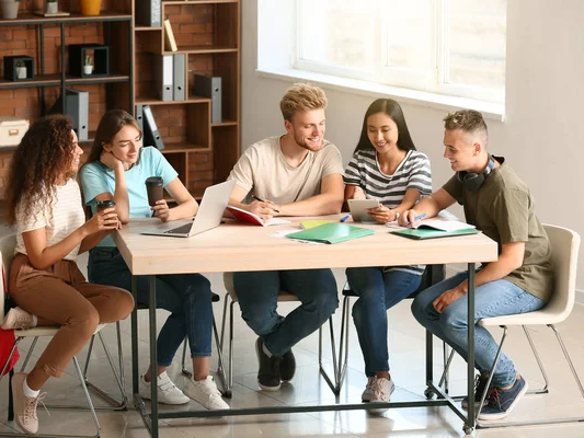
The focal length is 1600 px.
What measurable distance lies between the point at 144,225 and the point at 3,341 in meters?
0.70

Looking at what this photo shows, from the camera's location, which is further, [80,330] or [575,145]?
[575,145]

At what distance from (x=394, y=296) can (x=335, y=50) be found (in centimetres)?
513

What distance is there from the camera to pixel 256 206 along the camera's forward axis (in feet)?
19.6

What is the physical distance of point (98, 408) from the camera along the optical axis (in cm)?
591

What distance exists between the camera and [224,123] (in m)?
11.8

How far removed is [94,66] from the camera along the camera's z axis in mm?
11168

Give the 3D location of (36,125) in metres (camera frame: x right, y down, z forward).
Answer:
(-0.88, -0.32, 5.51)

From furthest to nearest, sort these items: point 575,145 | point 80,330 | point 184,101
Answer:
1. point 184,101
2. point 575,145
3. point 80,330

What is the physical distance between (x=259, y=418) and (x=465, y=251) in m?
1.05

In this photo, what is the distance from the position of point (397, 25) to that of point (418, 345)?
11.3 feet

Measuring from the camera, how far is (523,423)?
5.67 meters

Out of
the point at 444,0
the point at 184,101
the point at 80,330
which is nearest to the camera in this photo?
the point at 80,330

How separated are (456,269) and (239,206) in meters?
3.28

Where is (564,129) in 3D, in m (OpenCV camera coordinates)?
(1.36, -0.44, 7.97)

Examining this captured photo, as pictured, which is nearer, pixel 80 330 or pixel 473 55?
pixel 80 330

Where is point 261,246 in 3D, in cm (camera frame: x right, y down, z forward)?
(-10, 9, 518)

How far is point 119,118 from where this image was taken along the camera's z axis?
589cm

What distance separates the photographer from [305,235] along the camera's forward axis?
5.39m

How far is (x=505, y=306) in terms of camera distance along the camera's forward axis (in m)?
5.55

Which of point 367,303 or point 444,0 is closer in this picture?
point 367,303

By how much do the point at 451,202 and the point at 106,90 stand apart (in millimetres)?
5937

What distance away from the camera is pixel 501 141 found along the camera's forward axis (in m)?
8.54
